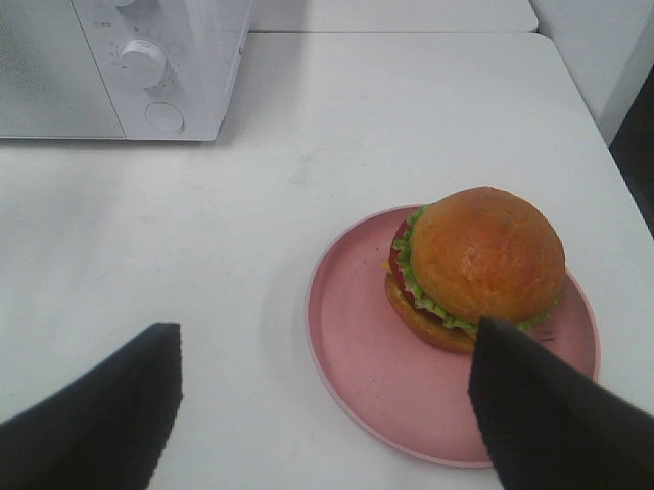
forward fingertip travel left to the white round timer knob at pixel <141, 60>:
35.8 cm.
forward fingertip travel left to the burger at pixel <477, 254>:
19.5 cm.
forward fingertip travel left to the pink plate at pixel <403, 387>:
19.3 cm.
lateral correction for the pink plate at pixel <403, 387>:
Right.
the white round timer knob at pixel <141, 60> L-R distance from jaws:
Left 14.9 cm.
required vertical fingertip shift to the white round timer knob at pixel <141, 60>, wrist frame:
Up 4.7 cm.
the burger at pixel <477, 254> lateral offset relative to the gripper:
Right 10.1 cm.
